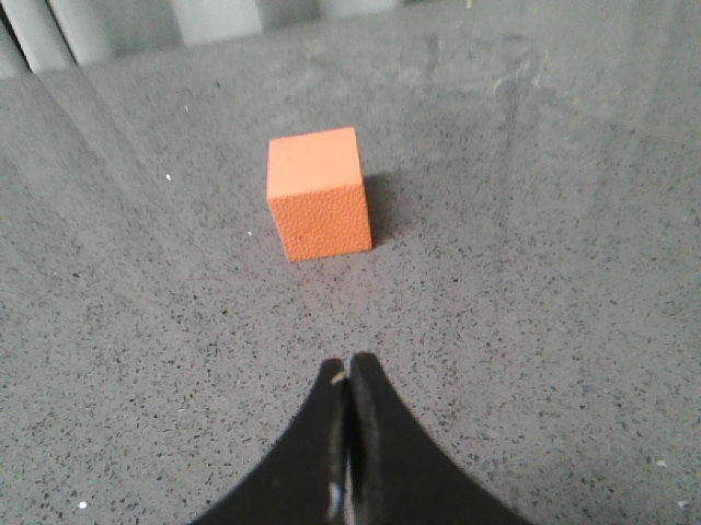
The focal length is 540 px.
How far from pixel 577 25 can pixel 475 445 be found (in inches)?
17.52

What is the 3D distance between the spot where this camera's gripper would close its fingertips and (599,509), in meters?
0.183

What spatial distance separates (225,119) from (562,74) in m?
0.307

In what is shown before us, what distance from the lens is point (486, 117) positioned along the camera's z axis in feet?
1.475

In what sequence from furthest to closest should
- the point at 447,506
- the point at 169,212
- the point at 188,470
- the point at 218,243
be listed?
the point at 169,212 → the point at 218,243 → the point at 188,470 → the point at 447,506

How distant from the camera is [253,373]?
31.2 cm

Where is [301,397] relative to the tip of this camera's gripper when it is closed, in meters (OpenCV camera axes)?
(-0.028, 0.049, 0.180)

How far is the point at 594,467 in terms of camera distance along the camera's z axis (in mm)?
251

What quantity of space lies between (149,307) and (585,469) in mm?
271

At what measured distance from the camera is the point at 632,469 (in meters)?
0.248

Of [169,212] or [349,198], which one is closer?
[349,198]

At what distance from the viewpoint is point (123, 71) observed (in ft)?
1.995

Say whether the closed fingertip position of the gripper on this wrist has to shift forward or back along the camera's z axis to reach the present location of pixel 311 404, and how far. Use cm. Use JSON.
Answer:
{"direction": "back", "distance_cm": 2.6}

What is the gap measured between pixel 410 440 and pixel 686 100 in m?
0.457

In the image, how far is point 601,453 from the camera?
0.254 meters

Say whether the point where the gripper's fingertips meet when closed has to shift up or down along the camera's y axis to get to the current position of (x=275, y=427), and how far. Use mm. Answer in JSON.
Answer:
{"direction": "down", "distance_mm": 62}

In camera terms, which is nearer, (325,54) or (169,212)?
(169,212)

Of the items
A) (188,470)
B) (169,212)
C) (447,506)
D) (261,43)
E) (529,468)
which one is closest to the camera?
(447,506)

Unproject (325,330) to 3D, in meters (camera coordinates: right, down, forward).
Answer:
(-0.013, 0.049, 0.325)

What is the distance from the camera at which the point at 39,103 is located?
1.916 feet

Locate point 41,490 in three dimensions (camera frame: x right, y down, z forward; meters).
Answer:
(-0.159, 0.125, 0.282)

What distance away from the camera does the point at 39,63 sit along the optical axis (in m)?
0.636

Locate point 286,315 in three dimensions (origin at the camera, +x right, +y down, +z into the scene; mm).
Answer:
(-38, 41, 338)

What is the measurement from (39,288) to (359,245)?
23.0 cm

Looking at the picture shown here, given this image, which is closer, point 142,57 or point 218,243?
point 218,243

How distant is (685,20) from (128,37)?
1.921ft

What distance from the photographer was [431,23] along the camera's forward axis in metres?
0.580
